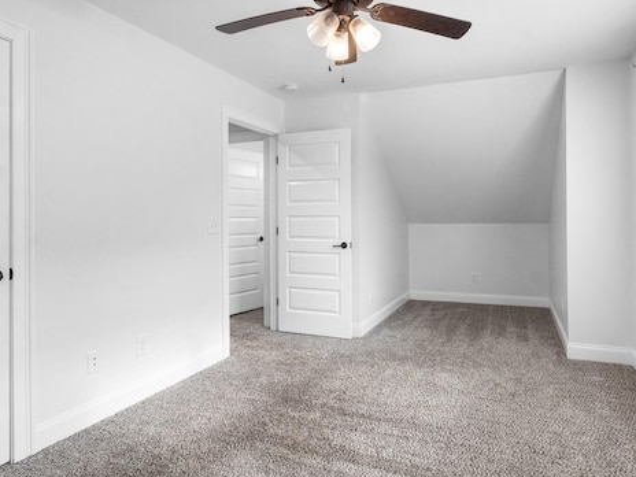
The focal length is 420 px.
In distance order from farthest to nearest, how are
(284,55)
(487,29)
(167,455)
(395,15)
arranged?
1. (284,55)
2. (487,29)
3. (167,455)
4. (395,15)

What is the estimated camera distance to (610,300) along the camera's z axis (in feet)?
10.6

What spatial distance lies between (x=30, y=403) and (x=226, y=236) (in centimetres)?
172

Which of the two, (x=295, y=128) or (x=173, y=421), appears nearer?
(x=173, y=421)

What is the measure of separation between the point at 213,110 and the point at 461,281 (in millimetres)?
4002

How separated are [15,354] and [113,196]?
976mm

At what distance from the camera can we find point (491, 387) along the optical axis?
289 cm

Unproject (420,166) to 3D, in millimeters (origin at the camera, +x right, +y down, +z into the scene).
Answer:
(1219, -858, 4883)

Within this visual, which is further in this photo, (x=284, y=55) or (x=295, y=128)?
(x=295, y=128)

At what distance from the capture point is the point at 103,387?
105 inches

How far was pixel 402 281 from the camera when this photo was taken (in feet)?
18.6

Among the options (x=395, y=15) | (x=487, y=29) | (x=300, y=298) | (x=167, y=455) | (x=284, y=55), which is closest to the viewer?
(x=395, y=15)

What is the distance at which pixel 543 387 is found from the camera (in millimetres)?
2851

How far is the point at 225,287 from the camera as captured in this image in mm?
3617

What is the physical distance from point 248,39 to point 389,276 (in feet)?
10.5

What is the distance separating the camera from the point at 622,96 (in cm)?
310

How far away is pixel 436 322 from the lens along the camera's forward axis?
4670mm

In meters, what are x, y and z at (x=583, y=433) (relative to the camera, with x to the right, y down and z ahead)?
(1.44, 1.06, 2.22)

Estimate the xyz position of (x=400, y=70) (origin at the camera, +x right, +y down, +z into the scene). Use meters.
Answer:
(0.71, -1.42, 3.47)

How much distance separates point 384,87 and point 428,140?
87 centimetres

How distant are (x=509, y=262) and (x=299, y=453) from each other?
429 centimetres

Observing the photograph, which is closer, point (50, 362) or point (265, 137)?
point (50, 362)

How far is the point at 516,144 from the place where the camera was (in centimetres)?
424
